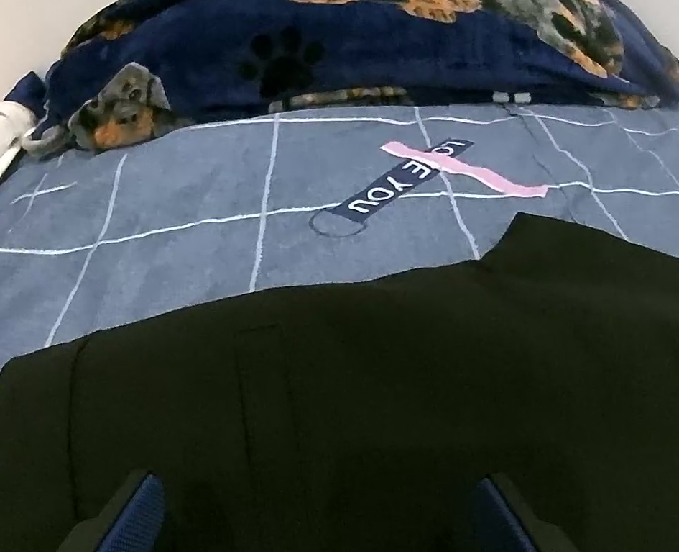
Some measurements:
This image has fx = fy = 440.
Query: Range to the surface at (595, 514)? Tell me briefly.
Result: Somewhere near 11.8 centimeters.
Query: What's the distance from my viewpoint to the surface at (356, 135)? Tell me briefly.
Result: The depth is 35.4 centimeters.
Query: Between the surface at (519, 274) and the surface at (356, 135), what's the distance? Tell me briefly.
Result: roughly 20.0 centimeters
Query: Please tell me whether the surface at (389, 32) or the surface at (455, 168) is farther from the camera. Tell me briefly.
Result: The surface at (389, 32).
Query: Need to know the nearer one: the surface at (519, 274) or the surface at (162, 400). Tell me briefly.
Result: That's the surface at (162, 400).
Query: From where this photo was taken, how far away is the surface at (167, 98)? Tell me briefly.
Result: I'd say 37.0 centimeters.
